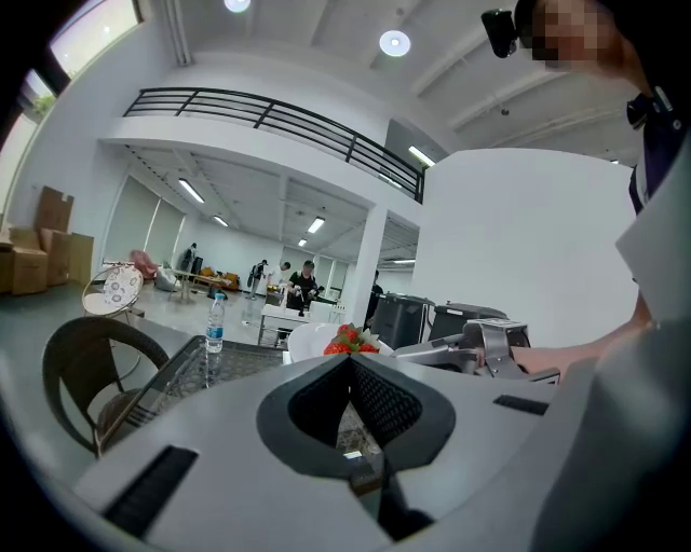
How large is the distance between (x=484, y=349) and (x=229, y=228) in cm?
635.0

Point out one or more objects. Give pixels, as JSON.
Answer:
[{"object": "plate", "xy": [311, 340]}]

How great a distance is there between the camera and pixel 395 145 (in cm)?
333.7

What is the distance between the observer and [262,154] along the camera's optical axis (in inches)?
62.28

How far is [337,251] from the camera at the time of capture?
5455mm

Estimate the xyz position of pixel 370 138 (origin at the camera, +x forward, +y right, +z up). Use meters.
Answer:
(2.475, 0.444, 2.517)

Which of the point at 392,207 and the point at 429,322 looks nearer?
the point at 429,322

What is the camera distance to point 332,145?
2.117m

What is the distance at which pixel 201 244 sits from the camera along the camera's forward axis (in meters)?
4.338

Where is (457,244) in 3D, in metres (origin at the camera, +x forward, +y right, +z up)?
(1.939, 1.491, 0.412)

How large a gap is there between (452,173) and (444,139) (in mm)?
1654

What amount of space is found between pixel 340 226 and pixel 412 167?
6.971 feet

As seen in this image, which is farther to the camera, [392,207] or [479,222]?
[392,207]

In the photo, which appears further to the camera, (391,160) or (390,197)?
(391,160)

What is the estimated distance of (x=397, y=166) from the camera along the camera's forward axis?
2552mm

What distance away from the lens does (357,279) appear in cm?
220.8

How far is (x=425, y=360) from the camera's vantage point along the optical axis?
16.3 centimetres

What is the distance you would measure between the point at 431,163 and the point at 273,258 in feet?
18.637
